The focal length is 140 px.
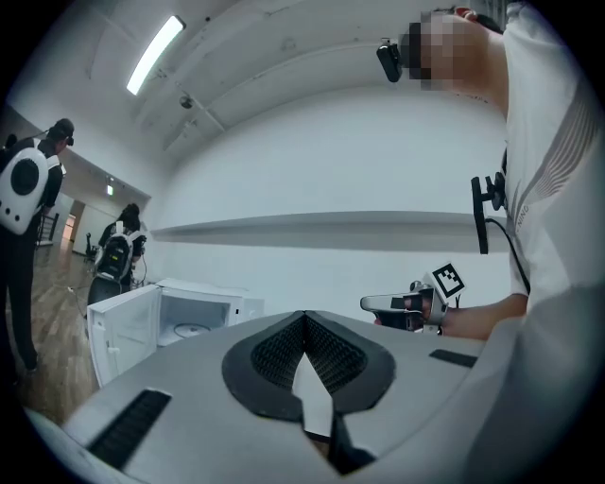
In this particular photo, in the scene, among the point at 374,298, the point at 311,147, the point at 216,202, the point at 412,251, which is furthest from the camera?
the point at 216,202

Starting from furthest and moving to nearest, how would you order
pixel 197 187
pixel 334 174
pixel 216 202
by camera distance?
pixel 197 187, pixel 216 202, pixel 334 174

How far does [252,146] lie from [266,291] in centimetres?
139.0

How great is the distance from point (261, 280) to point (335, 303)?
51.7cm

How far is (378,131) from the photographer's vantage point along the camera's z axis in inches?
31.60

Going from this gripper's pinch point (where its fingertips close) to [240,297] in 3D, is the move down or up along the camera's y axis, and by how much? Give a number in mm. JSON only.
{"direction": "down", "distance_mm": 190}

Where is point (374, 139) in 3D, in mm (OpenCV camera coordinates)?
(484, -701, 793)

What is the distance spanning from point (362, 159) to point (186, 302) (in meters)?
1.303

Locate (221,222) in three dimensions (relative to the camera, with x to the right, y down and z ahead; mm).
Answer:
(-684, -160, 1089)

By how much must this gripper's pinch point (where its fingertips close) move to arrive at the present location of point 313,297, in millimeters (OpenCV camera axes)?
(47, 269, 685)

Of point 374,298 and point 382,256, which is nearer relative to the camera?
point 374,298

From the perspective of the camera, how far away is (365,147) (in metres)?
0.795

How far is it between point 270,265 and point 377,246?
2.253 feet

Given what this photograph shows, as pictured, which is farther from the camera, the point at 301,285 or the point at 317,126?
the point at 317,126

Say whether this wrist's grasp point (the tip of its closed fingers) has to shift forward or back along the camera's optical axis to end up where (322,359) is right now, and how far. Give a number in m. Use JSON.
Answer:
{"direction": "back", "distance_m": 0.026}

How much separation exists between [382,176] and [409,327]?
766 mm

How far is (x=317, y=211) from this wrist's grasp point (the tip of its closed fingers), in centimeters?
68.9

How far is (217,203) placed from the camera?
1.136m

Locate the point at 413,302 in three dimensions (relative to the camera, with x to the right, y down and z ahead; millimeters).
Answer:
(180, 101, 190)

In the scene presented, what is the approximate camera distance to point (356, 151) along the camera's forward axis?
80.5cm

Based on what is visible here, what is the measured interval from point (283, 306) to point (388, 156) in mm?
1142

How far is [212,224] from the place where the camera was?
3.832 ft

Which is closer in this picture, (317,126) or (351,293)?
(351,293)

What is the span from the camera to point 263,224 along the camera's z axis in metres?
1.023

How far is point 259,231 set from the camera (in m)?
1.075

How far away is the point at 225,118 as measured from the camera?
1.595 metres

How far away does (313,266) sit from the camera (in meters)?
0.850
